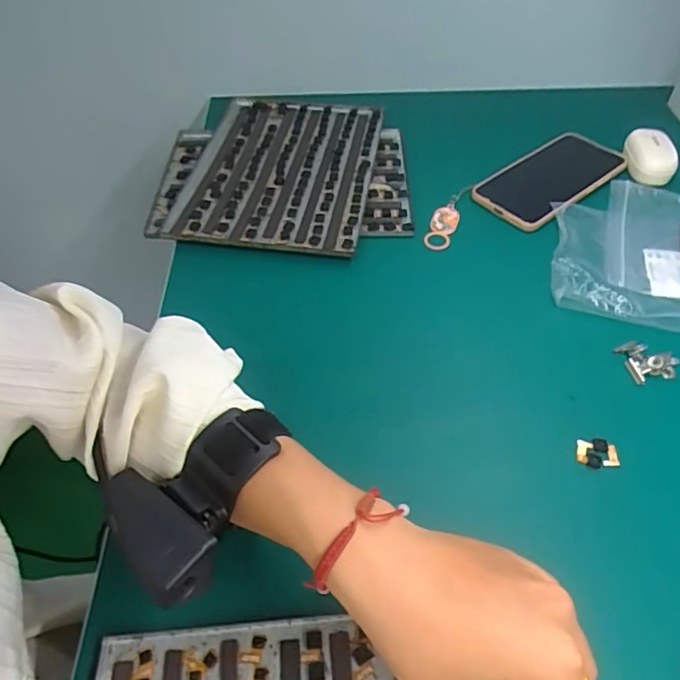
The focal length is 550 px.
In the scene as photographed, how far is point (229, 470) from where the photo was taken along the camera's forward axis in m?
0.265

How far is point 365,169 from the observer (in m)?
0.548

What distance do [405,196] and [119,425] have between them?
1.188 ft

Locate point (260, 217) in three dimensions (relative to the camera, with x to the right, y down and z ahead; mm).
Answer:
(-72, -112, 507)

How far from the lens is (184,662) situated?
291 mm

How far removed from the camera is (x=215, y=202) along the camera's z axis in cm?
51.9

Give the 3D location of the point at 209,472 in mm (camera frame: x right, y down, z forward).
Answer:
(-64, 65, 271)

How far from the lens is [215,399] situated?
288 mm

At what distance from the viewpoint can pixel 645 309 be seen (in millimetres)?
447

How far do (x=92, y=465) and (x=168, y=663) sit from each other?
112 mm

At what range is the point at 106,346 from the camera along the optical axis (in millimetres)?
296

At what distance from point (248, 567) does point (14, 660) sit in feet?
0.360

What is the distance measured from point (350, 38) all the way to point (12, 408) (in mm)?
628

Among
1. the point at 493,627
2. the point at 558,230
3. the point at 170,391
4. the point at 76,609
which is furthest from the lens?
the point at 558,230

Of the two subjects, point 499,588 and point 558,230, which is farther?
point 558,230

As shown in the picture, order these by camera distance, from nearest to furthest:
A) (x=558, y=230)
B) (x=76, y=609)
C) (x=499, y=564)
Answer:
(x=499, y=564)
(x=76, y=609)
(x=558, y=230)

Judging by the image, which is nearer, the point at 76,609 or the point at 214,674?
the point at 214,674

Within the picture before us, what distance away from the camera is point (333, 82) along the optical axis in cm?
87.2

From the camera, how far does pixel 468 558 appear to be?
249 millimetres

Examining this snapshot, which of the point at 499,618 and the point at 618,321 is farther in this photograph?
the point at 618,321

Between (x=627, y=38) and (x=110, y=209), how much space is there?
2.578 feet

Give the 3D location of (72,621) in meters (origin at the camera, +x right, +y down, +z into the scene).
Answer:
(-0.185, 0.196, 0.385)

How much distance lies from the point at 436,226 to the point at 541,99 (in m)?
0.293
